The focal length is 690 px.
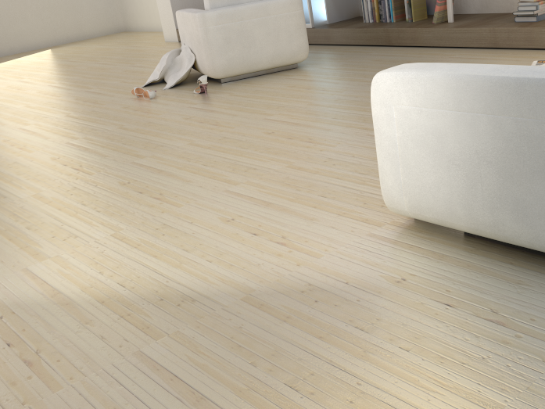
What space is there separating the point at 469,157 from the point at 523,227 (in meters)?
0.25

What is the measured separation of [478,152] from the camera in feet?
6.39

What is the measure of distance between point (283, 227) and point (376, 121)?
1.87 feet

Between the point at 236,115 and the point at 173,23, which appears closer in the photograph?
the point at 236,115

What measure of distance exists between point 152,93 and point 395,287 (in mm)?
3852

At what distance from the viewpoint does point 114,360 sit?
190cm

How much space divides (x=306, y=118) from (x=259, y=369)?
8.36 ft

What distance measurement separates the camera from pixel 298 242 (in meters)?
2.43

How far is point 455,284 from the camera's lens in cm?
196

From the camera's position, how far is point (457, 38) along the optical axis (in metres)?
5.49

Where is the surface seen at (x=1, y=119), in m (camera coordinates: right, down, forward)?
(-2.13, -0.67, 5.64)

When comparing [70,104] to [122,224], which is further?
[70,104]

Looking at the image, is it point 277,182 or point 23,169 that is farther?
point 23,169

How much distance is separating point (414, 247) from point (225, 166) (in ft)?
4.65

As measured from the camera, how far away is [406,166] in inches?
86.7

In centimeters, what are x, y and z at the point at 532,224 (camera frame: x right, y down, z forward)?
(72, 6, 189)

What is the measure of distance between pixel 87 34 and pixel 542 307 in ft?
35.1

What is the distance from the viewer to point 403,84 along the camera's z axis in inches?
82.3

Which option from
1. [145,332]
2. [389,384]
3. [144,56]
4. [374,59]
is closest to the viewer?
[389,384]

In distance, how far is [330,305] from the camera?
197 centimetres

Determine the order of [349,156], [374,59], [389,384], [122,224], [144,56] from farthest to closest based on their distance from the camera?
[144,56], [374,59], [349,156], [122,224], [389,384]

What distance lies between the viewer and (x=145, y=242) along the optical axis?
2.67 meters

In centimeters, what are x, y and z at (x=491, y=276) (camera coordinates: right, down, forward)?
(63, 21, 197)
